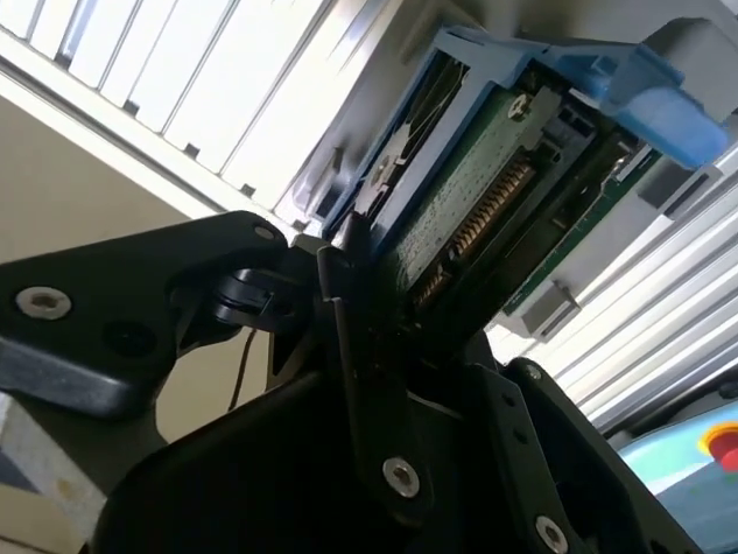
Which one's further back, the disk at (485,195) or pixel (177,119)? Pixel (177,119) is farther.
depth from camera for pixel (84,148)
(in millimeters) Pixel (84,148) sits about 287 millimeters away.
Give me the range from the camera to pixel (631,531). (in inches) That's 3.3 inches.
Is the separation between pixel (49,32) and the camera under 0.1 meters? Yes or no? no
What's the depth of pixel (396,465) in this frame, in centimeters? Maybe 6.9 centimeters.
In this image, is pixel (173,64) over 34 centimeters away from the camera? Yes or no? no
